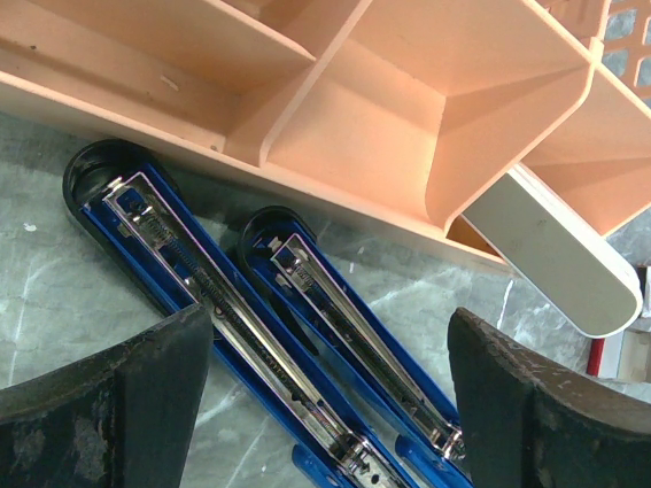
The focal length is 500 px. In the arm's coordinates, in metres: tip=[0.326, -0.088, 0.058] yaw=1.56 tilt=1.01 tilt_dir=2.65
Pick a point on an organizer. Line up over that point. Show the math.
Organizer: pixel (361, 94)
Spot straight below the gripper: (274, 302)
Offset right in the image ≈ 0.028 m
Offset up in the image ≈ 0.075 m
Image right, in the arm's axes = (cos(yaw), sin(yaw)) = (cos(1.56), sin(1.56)) = (0.011, 1.000)
Image up, in the arm's axes = (-sin(yaw), cos(yaw)) = (-1.000, 0.011)
Move = offset right × image right + offset up × image up = 0.028 × (0.011, 1.000) + 0.075 × (-1.000, 0.011) = (-0.075, 0.029) m
New position = tip + move = (0.326, -0.088) + (-0.075, 0.029) = (0.251, -0.059) m
Distance to move = √((-0.075)² + 0.029²) = 0.080 m
Lined up already (within 0.02 m)? 0.080 ≥ 0.02, so no
